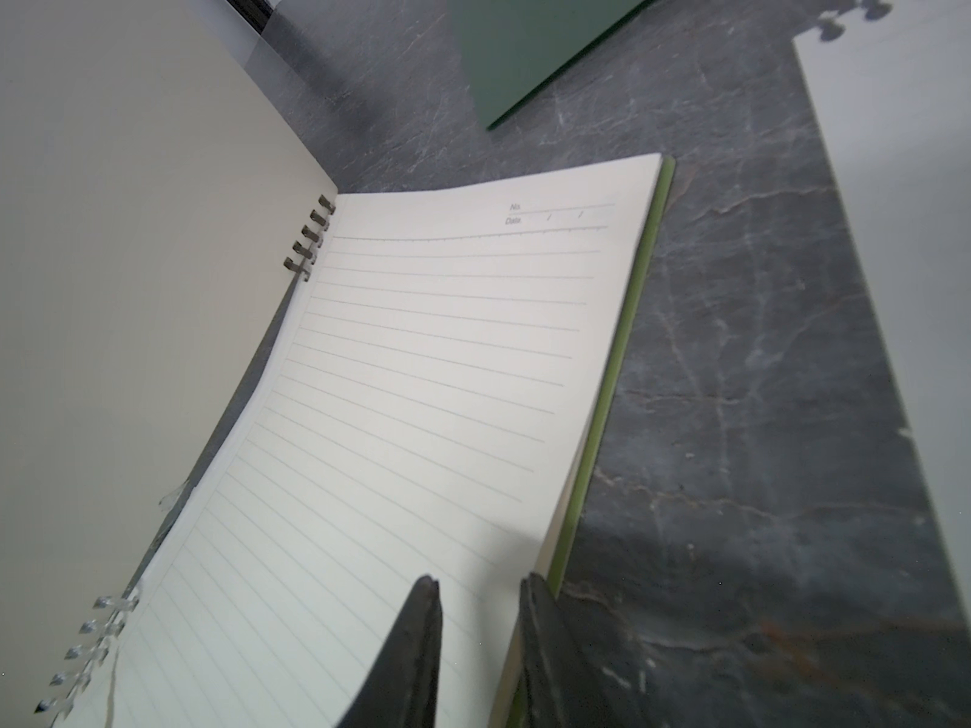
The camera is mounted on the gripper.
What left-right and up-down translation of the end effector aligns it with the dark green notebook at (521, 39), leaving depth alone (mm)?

right: 18mm, up: 131mm

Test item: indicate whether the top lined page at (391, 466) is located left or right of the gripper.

left

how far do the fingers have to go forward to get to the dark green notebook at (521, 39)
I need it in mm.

around 182mm

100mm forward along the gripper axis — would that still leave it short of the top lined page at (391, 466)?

no

